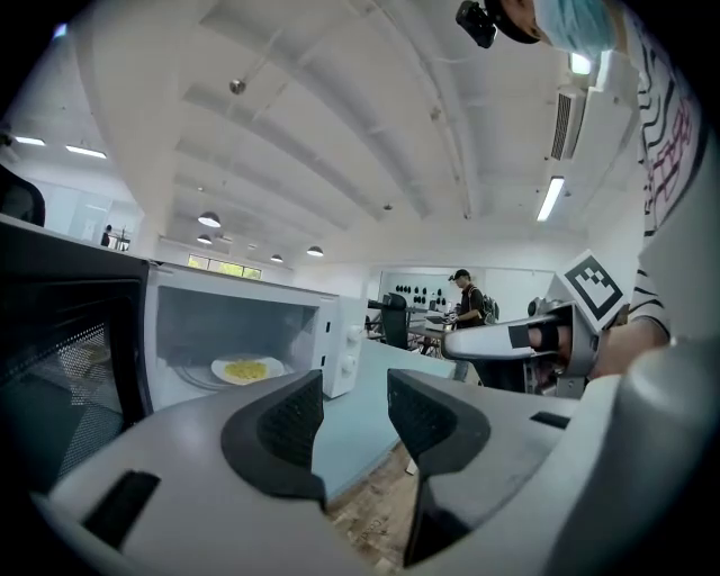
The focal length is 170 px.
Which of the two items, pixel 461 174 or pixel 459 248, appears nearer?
pixel 461 174

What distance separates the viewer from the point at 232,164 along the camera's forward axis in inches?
103.52

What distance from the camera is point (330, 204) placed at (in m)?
4.327

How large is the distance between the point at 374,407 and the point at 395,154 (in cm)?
357.0

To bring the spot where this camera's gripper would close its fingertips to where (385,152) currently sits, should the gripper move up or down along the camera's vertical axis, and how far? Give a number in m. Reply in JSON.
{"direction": "up", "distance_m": 2.522}

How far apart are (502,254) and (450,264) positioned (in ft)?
4.263

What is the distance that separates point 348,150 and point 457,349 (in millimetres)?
3599

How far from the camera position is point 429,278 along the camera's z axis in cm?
515.1

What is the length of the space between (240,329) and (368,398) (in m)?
0.423

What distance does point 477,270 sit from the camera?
146.05 inches

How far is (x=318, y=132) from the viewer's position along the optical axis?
223.7 cm

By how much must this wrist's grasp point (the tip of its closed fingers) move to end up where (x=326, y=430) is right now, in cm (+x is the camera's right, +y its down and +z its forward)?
(-6.7, 21.0, 14.6)

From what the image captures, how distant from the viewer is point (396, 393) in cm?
9.8

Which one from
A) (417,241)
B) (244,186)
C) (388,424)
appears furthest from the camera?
(417,241)

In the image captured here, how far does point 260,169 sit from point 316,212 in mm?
1846

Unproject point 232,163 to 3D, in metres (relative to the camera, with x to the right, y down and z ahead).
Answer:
(-2.670, -2.628, 2.608)

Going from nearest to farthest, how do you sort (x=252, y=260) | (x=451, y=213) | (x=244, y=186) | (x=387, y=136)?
(x=387, y=136) → (x=244, y=186) → (x=451, y=213) → (x=252, y=260)

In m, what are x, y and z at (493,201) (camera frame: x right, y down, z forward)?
(2.985, -1.905, 2.943)

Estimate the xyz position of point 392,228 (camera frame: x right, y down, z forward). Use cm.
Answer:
(104.9, -185.0, 511.7)

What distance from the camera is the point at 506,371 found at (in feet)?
0.399

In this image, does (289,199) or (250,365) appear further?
(289,199)

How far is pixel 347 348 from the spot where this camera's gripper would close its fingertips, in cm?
28.1

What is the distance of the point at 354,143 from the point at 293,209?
8.608 ft

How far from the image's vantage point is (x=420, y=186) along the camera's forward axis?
10.837 feet

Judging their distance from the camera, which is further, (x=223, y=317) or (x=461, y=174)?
(x=461, y=174)

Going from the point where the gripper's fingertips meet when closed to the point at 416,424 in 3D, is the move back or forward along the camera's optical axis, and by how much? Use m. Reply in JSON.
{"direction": "back", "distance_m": 0.032}

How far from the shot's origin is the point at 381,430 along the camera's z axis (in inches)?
10.85
